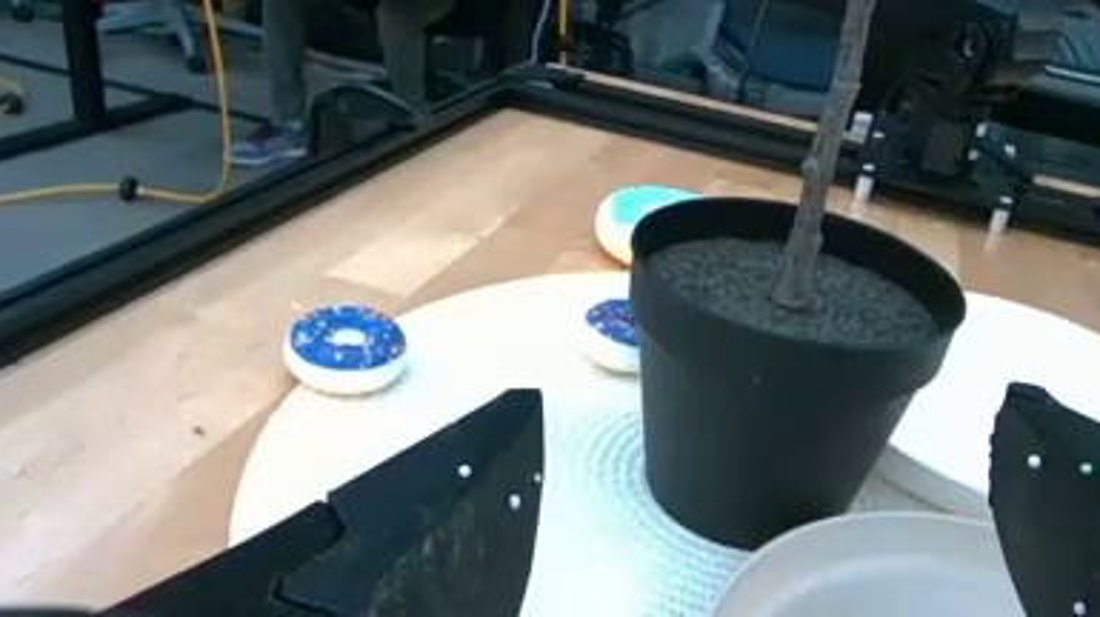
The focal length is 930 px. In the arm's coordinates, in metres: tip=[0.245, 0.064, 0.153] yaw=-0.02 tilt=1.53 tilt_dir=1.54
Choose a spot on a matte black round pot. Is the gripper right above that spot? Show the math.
Matte black round pot: at (792, 361)
Going straight down, the gripper lands: below the picture
Error right in the picture ≈ 0.036 m
Error up in the picture ≈ 0.162 m
Picture right, in the arm's axes = (cos(yaw), sin(yaw)) = (cos(-0.02), sin(-0.02)) = (1.000, -0.020)
Picture up, in the arm's axes = (-sin(yaw), cos(yaw)) = (0.020, 1.000)
Move = error right * picture right + error up * picture up = 0.036 * (1.000, -0.020) + 0.162 * (0.020, 1.000) = (0.039, 0.161) m
New position = tip + move = (0.245, 0.064) + (0.039, 0.161) = (0.284, 0.225) m
Length of the move = sqrt(0.039^2 + 0.161^2) = 0.166 m
Lined up (within 0.02 m)? 0.166 >= 0.02, so no
